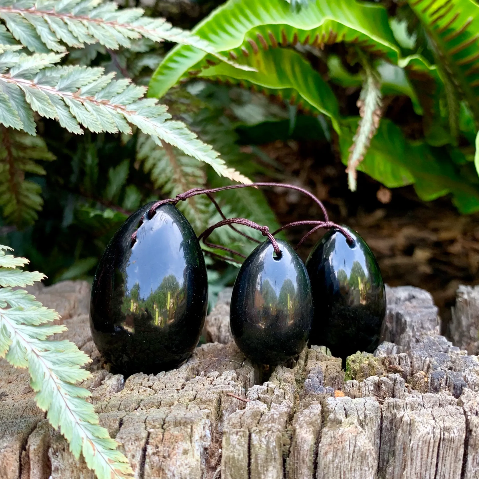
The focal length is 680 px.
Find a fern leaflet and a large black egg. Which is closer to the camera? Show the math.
Fern leaflet: pixel (365, 123), depth ≈ 25.0 cm
Large black egg: pixel (150, 293), depth ≈ 19.5 cm
Comparison: 19.5 < 25.0
Closer to the camera: large black egg
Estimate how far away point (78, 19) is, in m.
0.22
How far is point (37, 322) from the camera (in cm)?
17.7
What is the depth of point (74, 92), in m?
0.20
